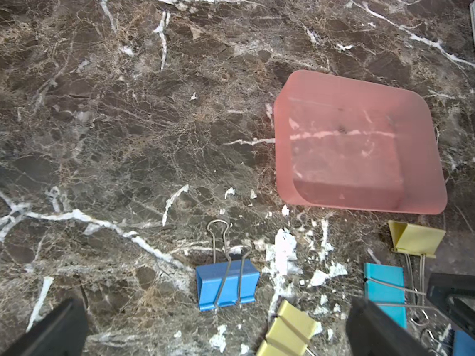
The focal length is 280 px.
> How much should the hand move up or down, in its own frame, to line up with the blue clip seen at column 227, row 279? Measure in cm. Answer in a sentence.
It's 10.3 cm down in the gripper's frame.
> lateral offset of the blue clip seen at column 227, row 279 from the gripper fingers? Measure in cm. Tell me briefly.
Around 0.9 cm to the right.
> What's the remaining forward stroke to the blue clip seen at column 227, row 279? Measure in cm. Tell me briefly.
About 10.1 cm, forward only.
